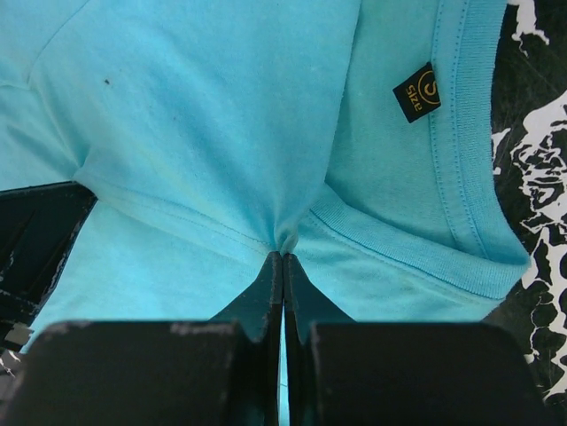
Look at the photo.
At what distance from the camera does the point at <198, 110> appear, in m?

0.168 meters

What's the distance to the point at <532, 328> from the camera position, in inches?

6.5 inches

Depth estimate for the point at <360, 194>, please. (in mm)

167 millimeters

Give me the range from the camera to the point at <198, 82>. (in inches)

6.4 inches

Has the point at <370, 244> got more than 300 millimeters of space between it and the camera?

no

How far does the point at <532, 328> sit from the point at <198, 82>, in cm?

19.8 centimeters

